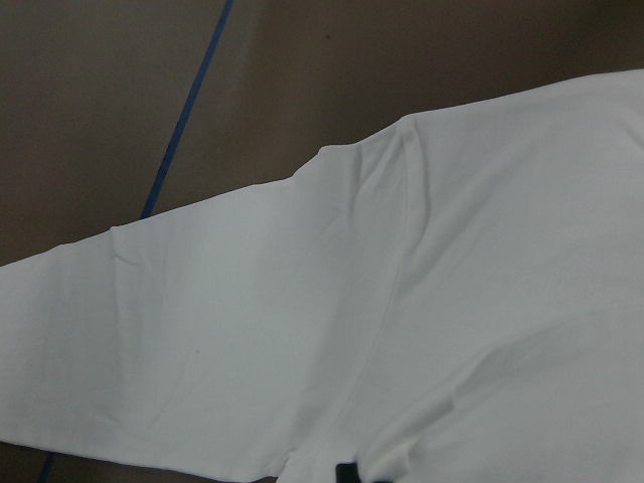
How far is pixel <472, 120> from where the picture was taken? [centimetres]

32.5cm

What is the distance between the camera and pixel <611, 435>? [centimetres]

23.8cm

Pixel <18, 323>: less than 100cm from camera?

Yes

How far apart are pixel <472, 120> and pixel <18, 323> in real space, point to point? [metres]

0.419m

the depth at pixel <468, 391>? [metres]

0.260m

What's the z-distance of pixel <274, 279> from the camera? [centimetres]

34.0cm

